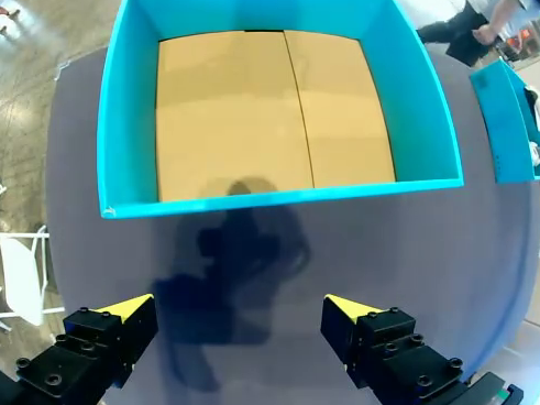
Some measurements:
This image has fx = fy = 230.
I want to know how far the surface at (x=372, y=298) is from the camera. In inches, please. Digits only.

13.0

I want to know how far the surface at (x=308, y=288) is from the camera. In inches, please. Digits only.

12.5

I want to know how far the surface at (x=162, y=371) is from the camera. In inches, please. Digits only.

11.2

